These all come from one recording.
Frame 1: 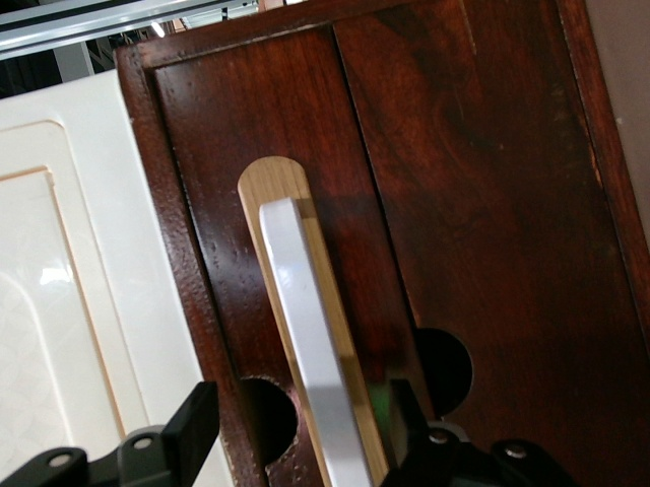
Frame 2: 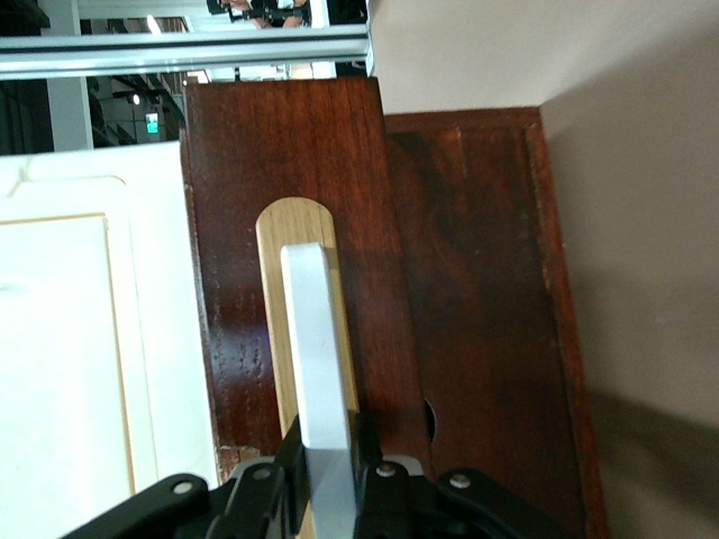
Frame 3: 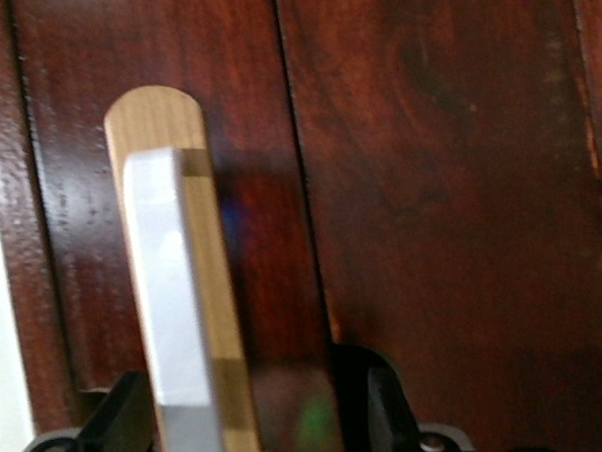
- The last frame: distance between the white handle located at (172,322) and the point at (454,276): 9.1 centimetres.
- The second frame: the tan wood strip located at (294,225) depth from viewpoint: 17.9 centimetres.
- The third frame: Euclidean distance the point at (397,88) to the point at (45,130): 11.0 centimetres.
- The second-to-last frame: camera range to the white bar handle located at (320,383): 14.0 centimetres.
